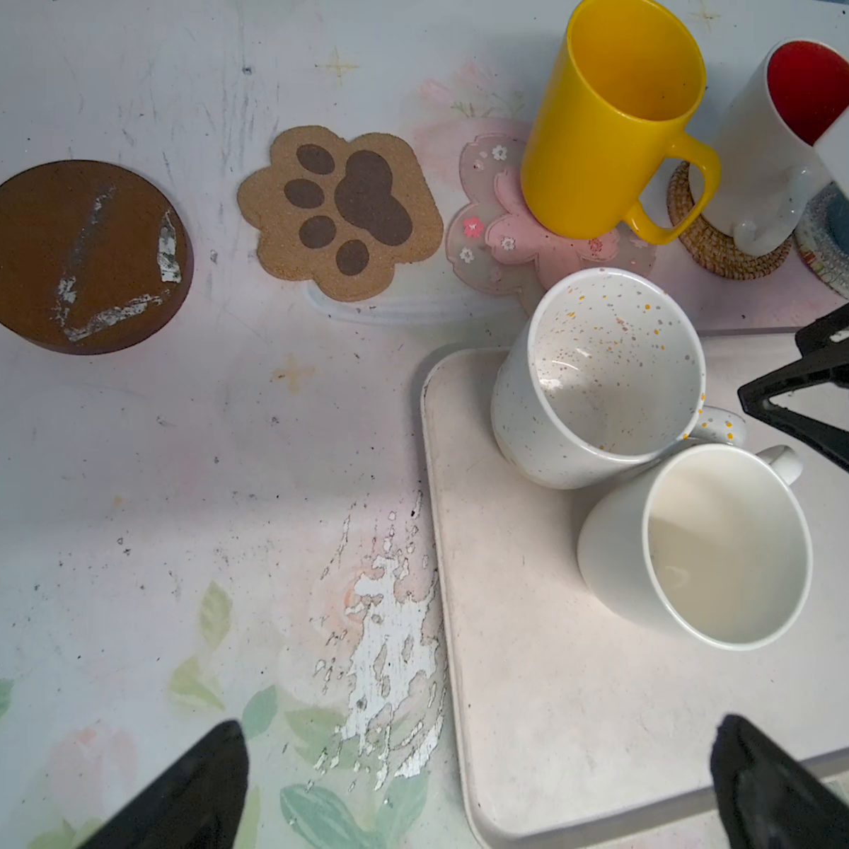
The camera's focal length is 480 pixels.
- Which side of the red-inside cup at (813, 81) is its far side from the gripper, left or right, as the camera sees it?
A) right
B) left
- A
- Treating the picture as a map oriented with south at the top, which is further south: the plain white mug at (714, 508) or the yellow cup at (630, 78)?
A) the yellow cup
B) the plain white mug
- A
- Making a two-panel strip of the red-inside cup at (813, 81) and the yellow cup at (630, 78) arranged as they are in the photo, which panel goes on the left, the yellow cup at (630, 78) or the red-inside cup at (813, 81)?
A) the yellow cup
B) the red-inside cup
- A
